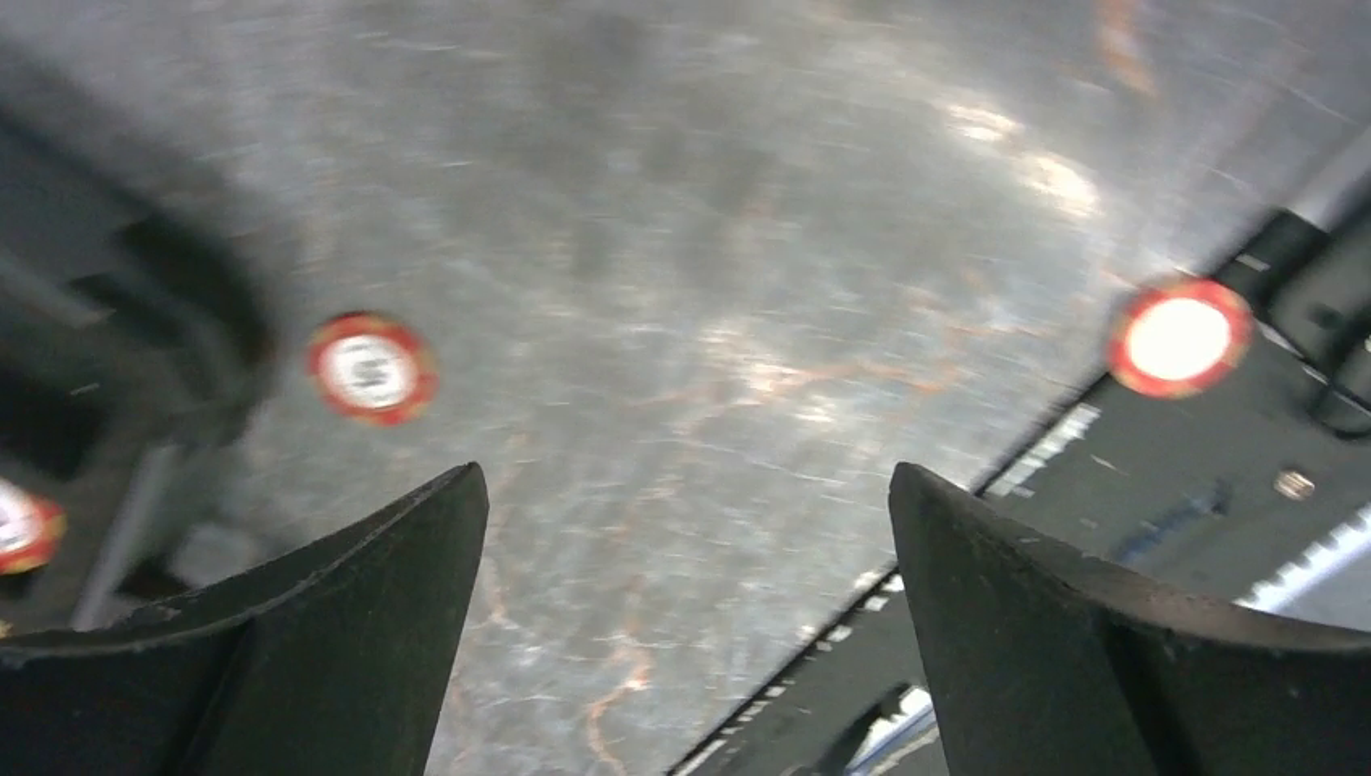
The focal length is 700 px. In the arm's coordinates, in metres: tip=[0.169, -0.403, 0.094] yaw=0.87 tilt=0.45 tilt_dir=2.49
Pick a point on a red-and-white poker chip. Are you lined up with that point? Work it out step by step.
Red-and-white poker chip: pixel (374, 371)
Where the gripper would land: (695, 339)
Gap right in the picture ≈ -0.105 m
Gap up in the picture ≈ -0.010 m
Picture right, in the arm's axes = (cos(yaw), sin(yaw)) = (cos(0.87), sin(0.87)) = (0.645, 0.764)
Picture up, in the arm's axes = (-sin(yaw), cos(yaw)) = (-0.764, 0.645)
Move = gap right × picture right + gap up × picture up = -0.105 × (0.645, 0.764) + (-0.010) × (-0.764, 0.645) = (-0.060, -0.087) m
New position = tip + move = (0.169, -0.403) + (-0.060, -0.087) = (0.109, -0.490) m
Distance to move = √((-0.060)² + (-0.087)²) = 0.106 m
Lined up (within 0.02 m)? 0.106 ≥ 0.02, so no
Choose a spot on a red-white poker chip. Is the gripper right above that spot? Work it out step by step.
Red-white poker chip: pixel (1182, 332)
Where the gripper would land: (695, 339)
Gap right in the picture ≈ 0.155 m
Gap up in the picture ≈ 0.002 m
Picture right, in the arm's axes = (cos(yaw), sin(yaw)) = (cos(0.87), sin(0.87)) = (0.645, 0.764)
Picture up, in the arm's axes = (-sin(yaw), cos(yaw)) = (-0.764, 0.645)
Move = gap right × picture right + gap up × picture up = 0.155 × (0.645, 0.764) + 0.002 × (-0.764, 0.645) = (0.098, 0.120) m
New position = tip + move = (0.169, -0.403) + (0.098, 0.120) = (0.267, -0.283) m
Distance to move = √(0.098² + 0.120²) = 0.155 m
Lined up (within 0.02 m)? 0.155 ≥ 0.02, so no
